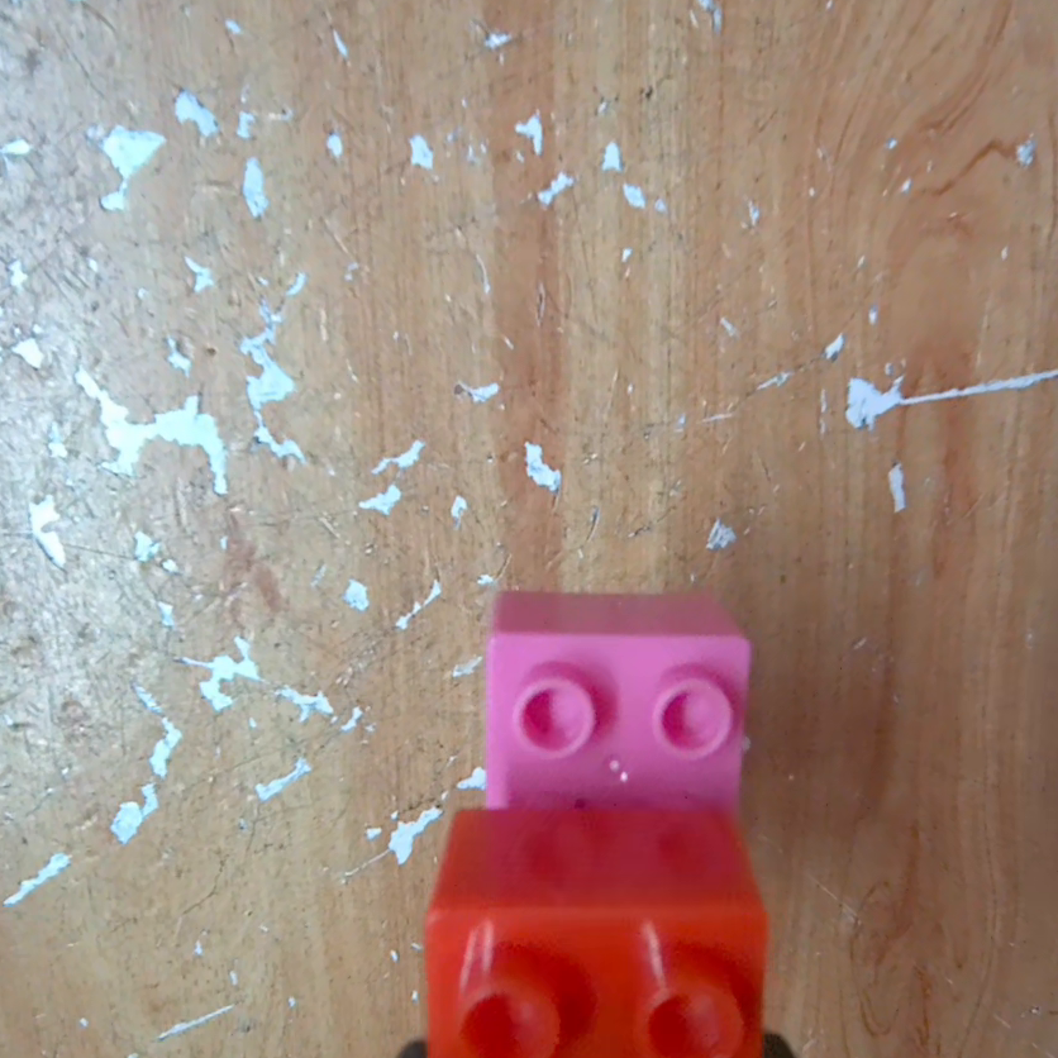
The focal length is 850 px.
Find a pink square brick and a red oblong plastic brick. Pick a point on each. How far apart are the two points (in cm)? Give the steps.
Pink square brick: at (616, 703), depth ≈ 9.2 cm
Red oblong plastic brick: at (592, 913), depth ≈ 7.6 cm
Difference in the image plane ≈ 1.6 cm
Depth difference = 9.2 - 7.6 = 1.6 cm
Distance = √(difference in the image plane² + depth difference²) = √(1.6² + 1.6²) = 2.3 cm
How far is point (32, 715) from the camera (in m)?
0.19
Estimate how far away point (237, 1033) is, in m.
0.22
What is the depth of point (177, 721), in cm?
19.7
